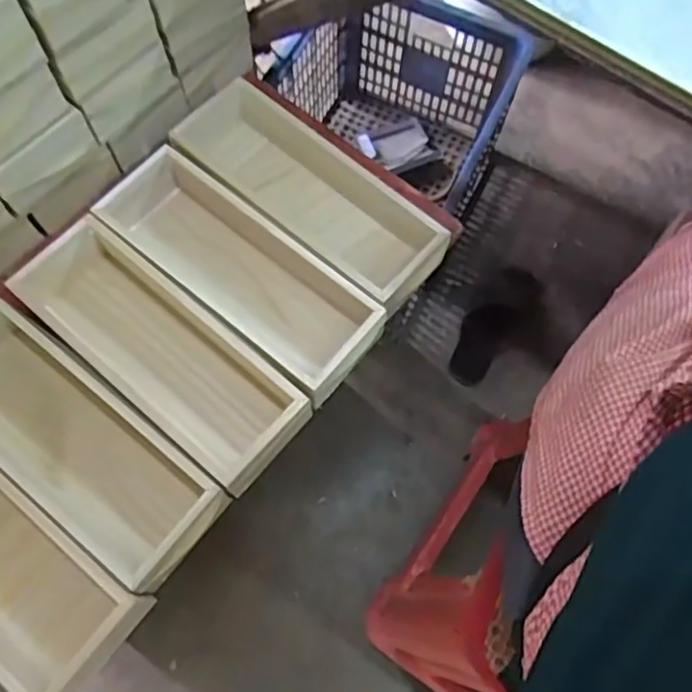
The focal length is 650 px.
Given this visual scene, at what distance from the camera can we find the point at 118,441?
0.595 m

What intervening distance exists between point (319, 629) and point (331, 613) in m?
0.028

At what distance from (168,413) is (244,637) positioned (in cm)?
51.1

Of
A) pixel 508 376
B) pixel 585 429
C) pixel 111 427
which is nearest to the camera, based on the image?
pixel 585 429

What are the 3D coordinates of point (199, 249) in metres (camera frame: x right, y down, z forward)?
(-0.153, -0.101, 0.681)

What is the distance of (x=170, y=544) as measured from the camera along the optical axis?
51.6 centimetres

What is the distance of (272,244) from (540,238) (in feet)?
2.252

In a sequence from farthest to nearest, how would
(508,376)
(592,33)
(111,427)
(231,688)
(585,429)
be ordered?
(508,376), (231,688), (111,427), (592,33), (585,429)

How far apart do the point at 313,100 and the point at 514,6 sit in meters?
0.742

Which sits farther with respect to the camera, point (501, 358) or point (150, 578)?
point (501, 358)

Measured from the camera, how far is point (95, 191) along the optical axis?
2.255ft

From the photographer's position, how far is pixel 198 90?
712 millimetres

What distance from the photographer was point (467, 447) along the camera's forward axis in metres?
1.051

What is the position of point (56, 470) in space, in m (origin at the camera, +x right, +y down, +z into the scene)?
(-0.261, 0.112, 0.586)

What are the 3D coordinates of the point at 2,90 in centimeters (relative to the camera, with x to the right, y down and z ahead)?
(-27.1, -20.1, 51.4)

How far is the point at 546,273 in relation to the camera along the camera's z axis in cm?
114.9

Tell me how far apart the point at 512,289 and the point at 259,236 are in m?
0.603

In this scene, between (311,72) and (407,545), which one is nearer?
(407,545)

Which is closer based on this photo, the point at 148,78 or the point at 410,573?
the point at 148,78

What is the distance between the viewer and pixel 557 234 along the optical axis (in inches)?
47.10

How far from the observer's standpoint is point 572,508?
36.5 centimetres

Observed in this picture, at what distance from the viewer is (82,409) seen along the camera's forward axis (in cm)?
60.8

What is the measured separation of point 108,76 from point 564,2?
0.397 metres
